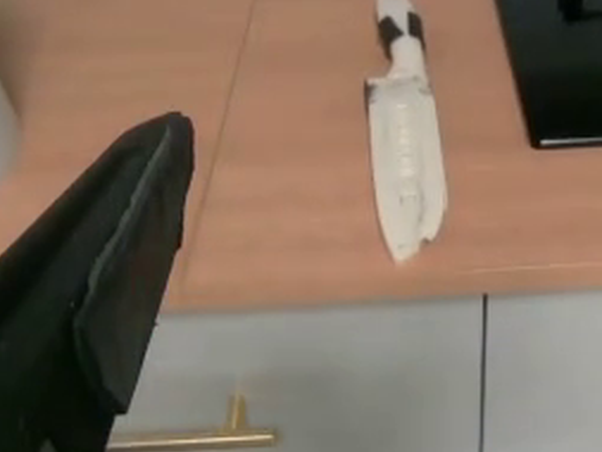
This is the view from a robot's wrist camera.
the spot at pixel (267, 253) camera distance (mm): 408
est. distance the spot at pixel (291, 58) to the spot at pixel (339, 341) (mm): 193
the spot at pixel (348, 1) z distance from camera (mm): 571
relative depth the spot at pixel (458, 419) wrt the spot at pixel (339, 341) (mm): 89
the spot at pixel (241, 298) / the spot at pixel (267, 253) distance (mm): 26
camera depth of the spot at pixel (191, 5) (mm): 598
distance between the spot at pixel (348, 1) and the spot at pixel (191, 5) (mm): 121
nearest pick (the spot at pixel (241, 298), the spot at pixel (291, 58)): spot at pixel (241, 298)
